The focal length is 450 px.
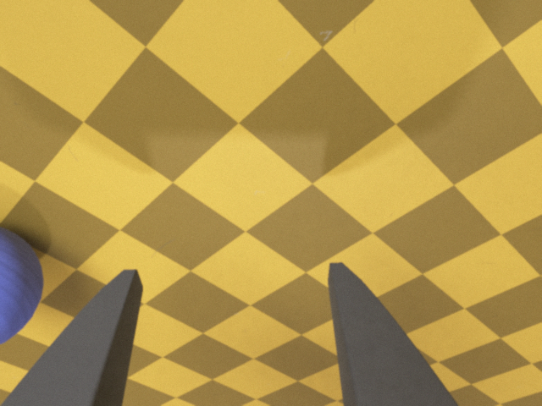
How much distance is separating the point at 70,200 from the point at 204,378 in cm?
12.9

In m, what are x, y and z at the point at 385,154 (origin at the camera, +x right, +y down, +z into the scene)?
(0.034, -0.015, 0.134)

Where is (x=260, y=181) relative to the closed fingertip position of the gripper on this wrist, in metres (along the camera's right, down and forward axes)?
(0.007, -0.027, 0.019)

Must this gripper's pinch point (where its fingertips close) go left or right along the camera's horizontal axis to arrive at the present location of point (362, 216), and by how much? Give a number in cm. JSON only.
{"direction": "right", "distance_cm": 4.1}

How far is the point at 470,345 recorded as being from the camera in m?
0.21

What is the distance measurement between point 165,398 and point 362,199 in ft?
0.58

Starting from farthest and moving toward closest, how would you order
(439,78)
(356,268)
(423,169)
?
(356,268), (423,169), (439,78)

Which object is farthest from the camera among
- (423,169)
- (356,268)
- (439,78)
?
(356,268)

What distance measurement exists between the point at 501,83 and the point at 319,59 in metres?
0.05

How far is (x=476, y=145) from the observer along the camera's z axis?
132 mm

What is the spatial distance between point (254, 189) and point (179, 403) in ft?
0.55

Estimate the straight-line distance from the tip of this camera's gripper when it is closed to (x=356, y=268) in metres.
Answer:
0.06

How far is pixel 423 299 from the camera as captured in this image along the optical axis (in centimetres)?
18.3

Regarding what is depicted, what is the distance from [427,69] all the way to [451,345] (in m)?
0.14

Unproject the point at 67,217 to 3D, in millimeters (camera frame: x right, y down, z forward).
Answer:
(-71, 5, 156)

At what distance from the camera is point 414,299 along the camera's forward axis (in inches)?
7.22

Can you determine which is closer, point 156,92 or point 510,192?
point 156,92

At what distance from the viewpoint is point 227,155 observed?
0.14 m

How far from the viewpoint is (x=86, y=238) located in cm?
16.2

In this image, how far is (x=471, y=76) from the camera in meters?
0.12

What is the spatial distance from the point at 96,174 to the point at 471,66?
0.372 ft

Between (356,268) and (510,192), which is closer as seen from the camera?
(510,192)

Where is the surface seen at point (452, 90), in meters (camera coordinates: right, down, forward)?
(0.049, -0.030, 0.120)

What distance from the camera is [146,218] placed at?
155mm

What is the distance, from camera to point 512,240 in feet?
0.52
